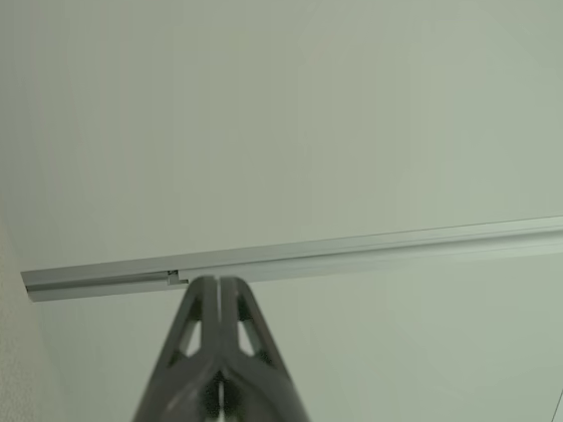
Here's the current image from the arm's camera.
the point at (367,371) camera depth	96 centimeters
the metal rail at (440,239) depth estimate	86 centimeters
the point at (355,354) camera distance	93 centimeters
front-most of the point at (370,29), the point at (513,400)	the point at (370,29)
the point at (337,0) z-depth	67 centimeters
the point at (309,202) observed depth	78 centimeters
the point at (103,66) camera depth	64 centimeters
